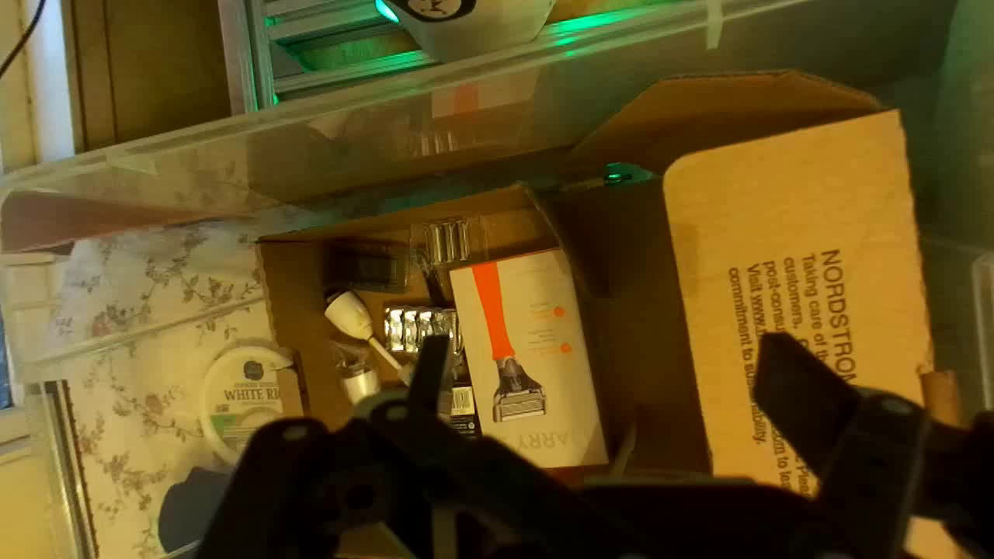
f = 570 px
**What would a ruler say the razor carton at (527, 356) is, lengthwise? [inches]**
Measured along its longest side, the razor carton at (527, 356) is about 7.3 in.

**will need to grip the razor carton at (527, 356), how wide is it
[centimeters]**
The razor carton at (527, 356) has a width of 10.9 cm.

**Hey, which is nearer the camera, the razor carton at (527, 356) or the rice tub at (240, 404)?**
Of the razor carton at (527, 356) and the rice tub at (240, 404), the one in front from the camera's view is the razor carton.

